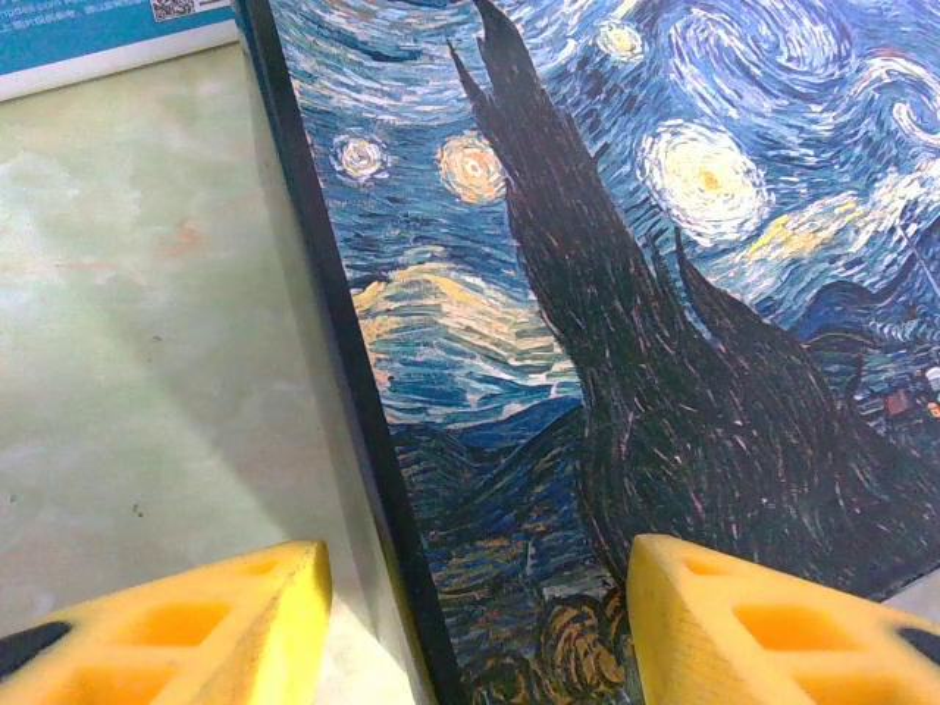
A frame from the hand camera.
How much do the fingers need to go left or right to get in line with the painted box at x=617, y=294? Answer in cm. Tell me briefly.
Roughly 2.6 centimetres to the right for the painted box at x=617, y=294.
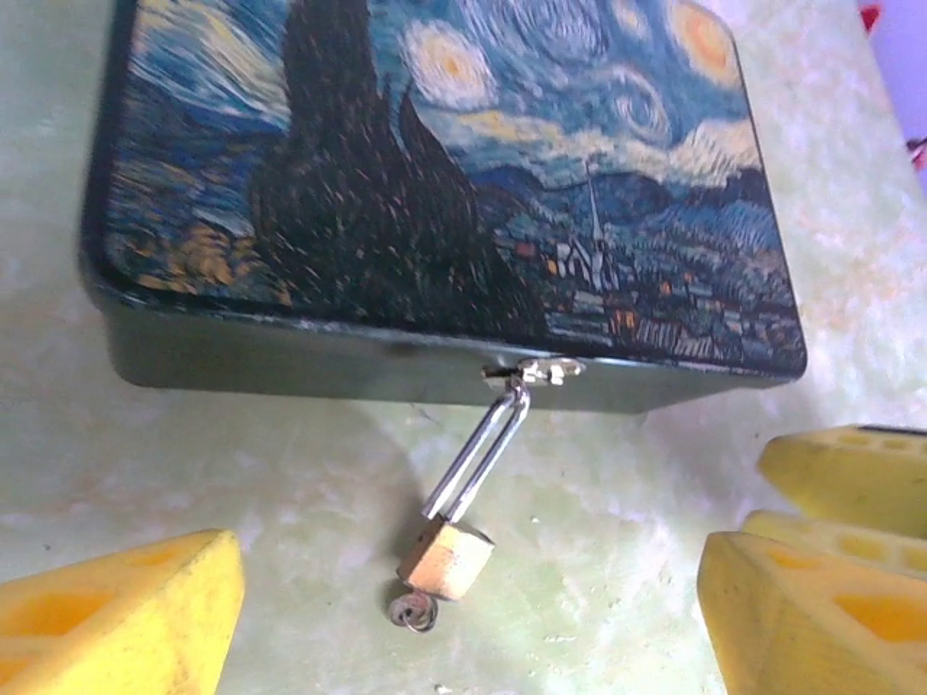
How much do the fingers need to go left or right to get in line with the tin box at x=436, y=174? Answer in cm. Tell me briefly.
Roughly 1.1 centimetres to the left for the tin box at x=436, y=174.
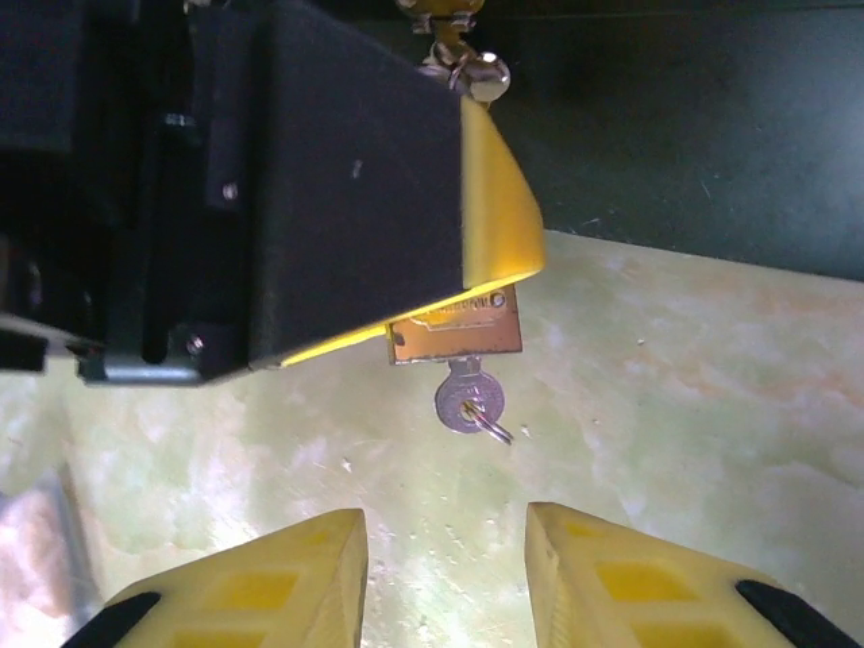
How much do the fingers need to go left or right to get in line with the padlock at x=454, y=324? Answer in cm. Tell me briefly.
Roughly 0.2 centimetres to the right for the padlock at x=454, y=324.
